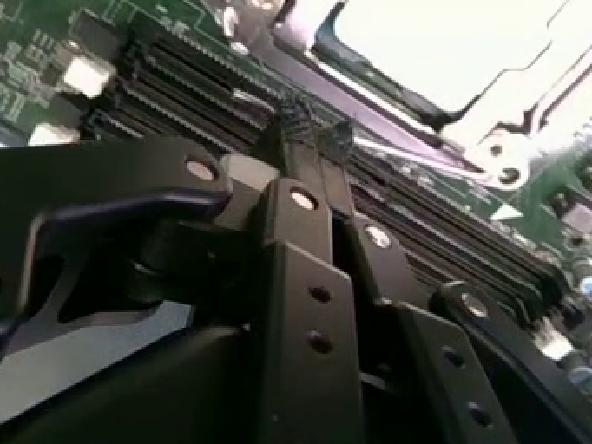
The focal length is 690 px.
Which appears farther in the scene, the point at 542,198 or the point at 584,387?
the point at 584,387

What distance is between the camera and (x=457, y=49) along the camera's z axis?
0.16 metres

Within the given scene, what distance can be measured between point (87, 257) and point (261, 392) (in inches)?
1.48

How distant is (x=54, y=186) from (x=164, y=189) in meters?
0.02

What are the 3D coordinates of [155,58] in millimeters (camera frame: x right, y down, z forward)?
(-33, -39, 161)

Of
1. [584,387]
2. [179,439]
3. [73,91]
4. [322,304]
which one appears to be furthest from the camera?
[584,387]

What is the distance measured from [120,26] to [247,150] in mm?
46

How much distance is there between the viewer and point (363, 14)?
152 millimetres

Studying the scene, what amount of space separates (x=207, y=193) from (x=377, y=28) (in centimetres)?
6.8

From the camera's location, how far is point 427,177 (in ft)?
0.61

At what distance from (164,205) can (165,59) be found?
0.234 feet

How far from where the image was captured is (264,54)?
16.1 centimetres

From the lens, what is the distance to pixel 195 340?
0.278 ft

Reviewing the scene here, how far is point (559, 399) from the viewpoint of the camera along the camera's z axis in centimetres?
10.3

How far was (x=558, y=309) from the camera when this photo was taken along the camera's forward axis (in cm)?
19.8

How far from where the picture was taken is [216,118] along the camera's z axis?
0.17 m

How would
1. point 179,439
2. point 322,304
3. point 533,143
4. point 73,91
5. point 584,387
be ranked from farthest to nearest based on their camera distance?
point 584,387, point 533,143, point 73,91, point 322,304, point 179,439

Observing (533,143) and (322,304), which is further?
(533,143)

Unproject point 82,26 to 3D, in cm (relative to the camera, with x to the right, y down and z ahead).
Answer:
(-4.7, -4.3, 14.8)

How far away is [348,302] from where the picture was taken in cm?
9.5

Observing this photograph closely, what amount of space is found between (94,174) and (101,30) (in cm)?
6.1

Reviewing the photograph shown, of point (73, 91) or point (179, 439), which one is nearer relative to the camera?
point (179, 439)

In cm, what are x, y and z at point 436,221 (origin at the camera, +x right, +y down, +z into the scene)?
(3.9, 0.0, 19.4)
